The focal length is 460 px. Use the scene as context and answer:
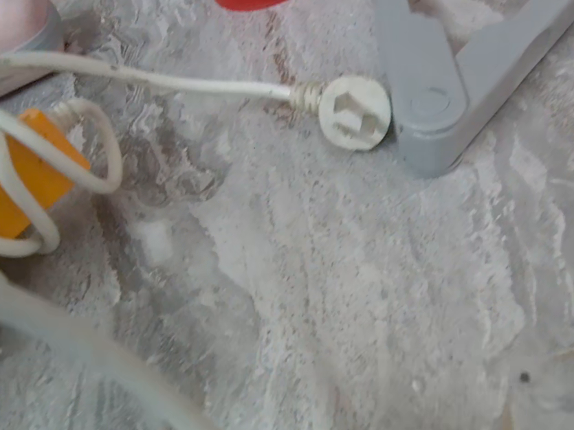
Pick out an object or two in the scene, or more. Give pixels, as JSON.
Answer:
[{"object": "cord", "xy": [126, 370]}]

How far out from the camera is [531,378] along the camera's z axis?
14.1cm

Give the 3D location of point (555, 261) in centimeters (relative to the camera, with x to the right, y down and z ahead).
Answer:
(10.3, 1.6, 16.3)

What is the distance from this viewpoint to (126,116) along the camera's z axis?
322 mm

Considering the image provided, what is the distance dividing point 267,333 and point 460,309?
0.078 m

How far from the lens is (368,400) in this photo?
6.15 inches

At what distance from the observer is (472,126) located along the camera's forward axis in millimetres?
199

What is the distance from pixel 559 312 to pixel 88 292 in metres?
0.210

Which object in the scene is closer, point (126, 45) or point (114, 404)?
point (114, 404)

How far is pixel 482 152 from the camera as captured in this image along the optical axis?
207 millimetres

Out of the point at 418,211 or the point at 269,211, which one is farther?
the point at 269,211

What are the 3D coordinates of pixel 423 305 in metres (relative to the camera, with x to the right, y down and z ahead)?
(0.053, 0.033, 0.171)

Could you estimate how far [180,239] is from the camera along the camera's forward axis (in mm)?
237

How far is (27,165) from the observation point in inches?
8.95

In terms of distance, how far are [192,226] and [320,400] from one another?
0.113m

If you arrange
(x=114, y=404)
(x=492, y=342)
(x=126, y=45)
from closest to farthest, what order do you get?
(x=492, y=342) → (x=114, y=404) → (x=126, y=45)

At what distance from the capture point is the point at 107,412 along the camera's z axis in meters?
0.191

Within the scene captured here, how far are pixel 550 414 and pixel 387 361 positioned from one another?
0.057 meters
